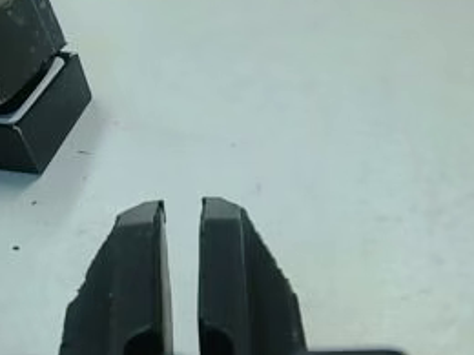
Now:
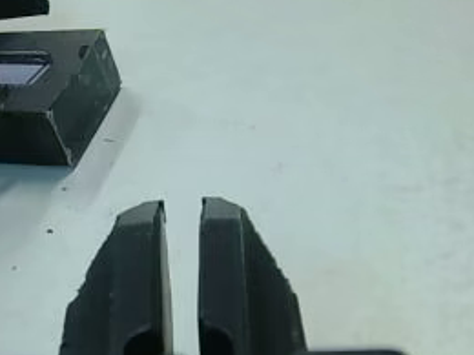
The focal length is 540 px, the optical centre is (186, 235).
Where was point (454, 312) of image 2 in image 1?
[431, 353]
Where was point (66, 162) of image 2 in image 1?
[36, 171]
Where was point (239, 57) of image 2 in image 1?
[223, 69]
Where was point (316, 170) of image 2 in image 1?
[295, 193]
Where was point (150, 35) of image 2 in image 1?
[133, 41]
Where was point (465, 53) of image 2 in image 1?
[454, 76]
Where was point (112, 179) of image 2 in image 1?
[84, 193]
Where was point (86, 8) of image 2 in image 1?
[69, 9]
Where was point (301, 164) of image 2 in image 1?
[281, 186]
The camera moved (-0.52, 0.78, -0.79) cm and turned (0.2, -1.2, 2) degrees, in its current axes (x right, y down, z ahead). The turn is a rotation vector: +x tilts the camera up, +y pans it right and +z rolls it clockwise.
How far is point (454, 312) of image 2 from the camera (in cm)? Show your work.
Match in image 1: (431, 353)
Lens distortion: small
Without the rotation = (431, 353) rotated by (-0.2, 1.2, -2) degrees = (449, 347)
Parallax in y = 347 - 312 = 35 px
Pixels from centre = 347 - 235 = 112 px
Depth = (focal length * move down - pixels from centre * move ahead) / parallax = (540 * 0.78 - 112 * (-0.79)) / 35 = (421.2 - (-88.48)) / 35 = 509.68 / 35 = 14.6 cm
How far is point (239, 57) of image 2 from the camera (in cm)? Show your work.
Match in image 1: (223, 69)
Lens distortion: small
Without the rotation = (223, 69) rotated by (-0.2, 1.2, -2) degrees = (229, 69)
Parallax in y = 69 - 57 = 12 px
Pixels from centre = 69 - 235 = -166 px
Depth = (focal length * move down - pixels from centre * move ahead) / parallax = (540 * 0.78 - (-166) * (-0.79)) / 12 = (421.2 - 131.14) / 12 = 290.06 / 12 = 24.2 cm
